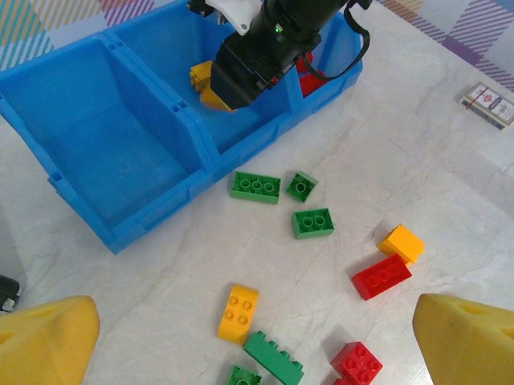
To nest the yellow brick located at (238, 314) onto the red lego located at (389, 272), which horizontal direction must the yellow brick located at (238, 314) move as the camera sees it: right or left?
Right.
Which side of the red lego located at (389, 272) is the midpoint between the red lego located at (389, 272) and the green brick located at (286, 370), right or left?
Left.
